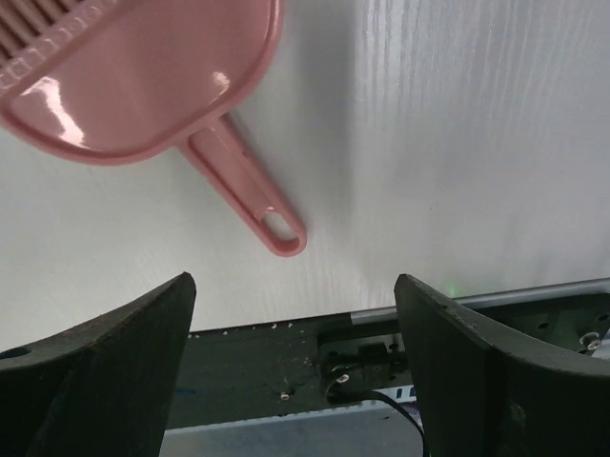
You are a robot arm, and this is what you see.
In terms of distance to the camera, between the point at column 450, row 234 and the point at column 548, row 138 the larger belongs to the point at column 450, row 234.
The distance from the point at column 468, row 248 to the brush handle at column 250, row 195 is 125 millimetres.
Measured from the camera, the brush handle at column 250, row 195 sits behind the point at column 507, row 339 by 84 millimetres.
